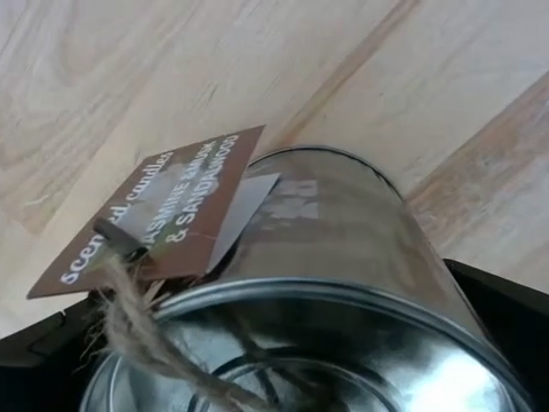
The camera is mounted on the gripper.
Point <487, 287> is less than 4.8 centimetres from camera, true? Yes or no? No.
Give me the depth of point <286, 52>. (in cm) Estimated at 12.3 centimetres.
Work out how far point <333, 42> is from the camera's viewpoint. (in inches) I'd say 4.7 inches.
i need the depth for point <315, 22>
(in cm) The camera is 11.9 centimetres from point <315, 22>.
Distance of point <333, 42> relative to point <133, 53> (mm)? My estimate is 70 millimetres.
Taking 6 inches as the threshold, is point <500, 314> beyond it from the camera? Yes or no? No.
